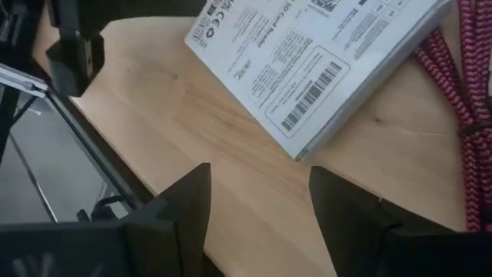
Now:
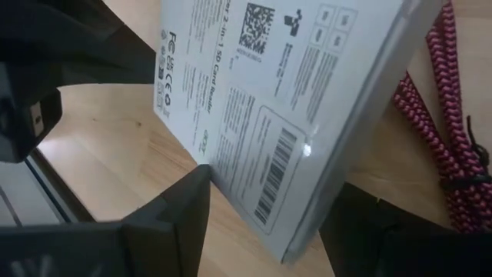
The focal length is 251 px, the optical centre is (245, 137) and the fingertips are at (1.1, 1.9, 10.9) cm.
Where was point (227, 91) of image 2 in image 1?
[286, 32]
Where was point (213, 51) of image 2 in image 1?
[282, 2]
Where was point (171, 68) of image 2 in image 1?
[226, 8]
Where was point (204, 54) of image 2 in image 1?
[272, 3]
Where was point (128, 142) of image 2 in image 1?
[163, 92]
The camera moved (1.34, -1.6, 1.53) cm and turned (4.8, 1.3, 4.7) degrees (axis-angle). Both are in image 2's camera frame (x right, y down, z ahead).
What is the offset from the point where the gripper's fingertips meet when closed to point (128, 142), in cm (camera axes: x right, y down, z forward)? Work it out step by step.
Same point in image 1: (163, 92)
Lens distortion: small
Without the rotation = (163, 92) rotated by (-4.8, -1.3, -4.7) degrees = (155, 120)
Parallax in x = 155 - 128 = 27 px
Pixels from centre = 155 - 245 = -90 px
Depth = (focal length * move right - pixels from centre * move ahead) / parallax = (251 * 1.34 - (-90) * 1.53) / 27 = (336.34 - (-137.7)) / 27 = 474.04 / 27 = 17.6 cm
Right of the camera = (x - centre x) * depth / focal length = (128 - 245) * 17.6 / 251 = -8.2 cm
Down from the camera = (y - centre y) * depth / focal length = (142 - 137) * 17.6 / 251 = 0.4 cm
Offset = (right, down, depth) - fingertips = (-8.2, 0.4, 17.6) - (1.1, 1.9, 10.9) = (-9.3, -1.5, 6.7) cm
Between the fingers? no
